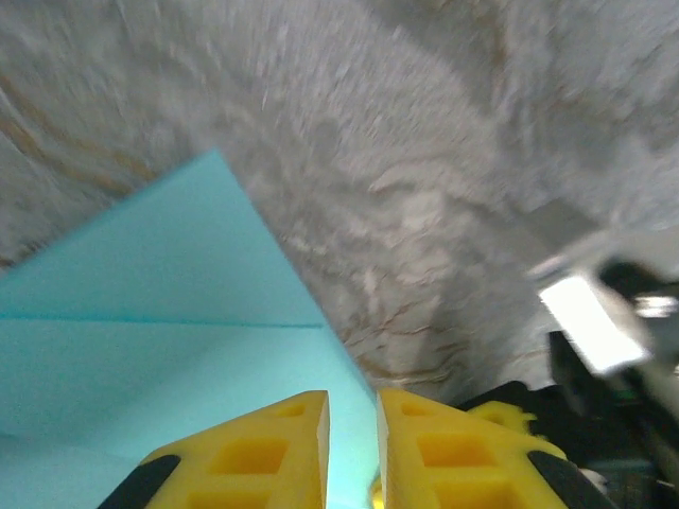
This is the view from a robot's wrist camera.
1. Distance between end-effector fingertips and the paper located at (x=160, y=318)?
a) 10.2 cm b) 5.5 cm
b)
